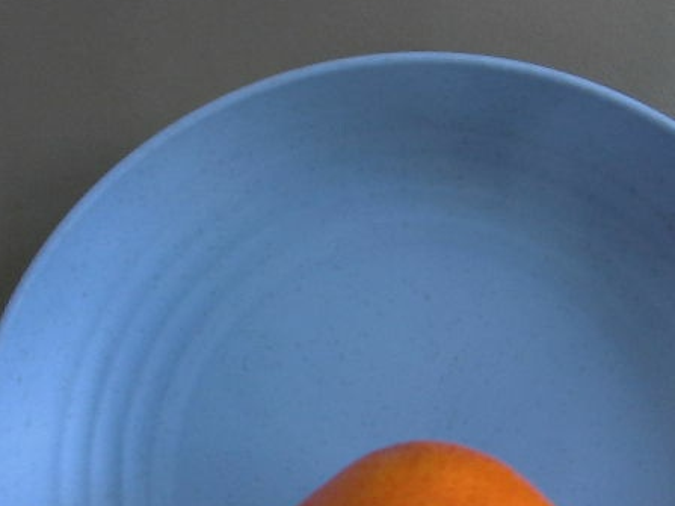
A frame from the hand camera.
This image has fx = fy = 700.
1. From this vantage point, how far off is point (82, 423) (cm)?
19 cm
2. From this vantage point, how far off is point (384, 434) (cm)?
19 cm
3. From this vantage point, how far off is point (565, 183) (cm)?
18 cm
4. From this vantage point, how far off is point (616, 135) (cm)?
17 cm
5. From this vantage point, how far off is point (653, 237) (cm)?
18 cm
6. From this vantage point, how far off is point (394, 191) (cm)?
19 cm
